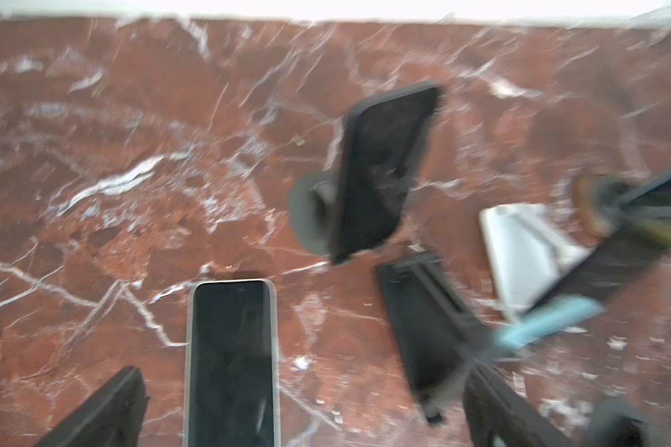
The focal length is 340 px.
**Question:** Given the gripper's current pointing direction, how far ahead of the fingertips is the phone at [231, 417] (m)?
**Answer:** 0.104 metres

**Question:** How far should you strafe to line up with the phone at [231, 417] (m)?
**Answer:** 0.056 metres left

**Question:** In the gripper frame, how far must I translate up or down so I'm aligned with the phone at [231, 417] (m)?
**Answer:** 0.180 metres down

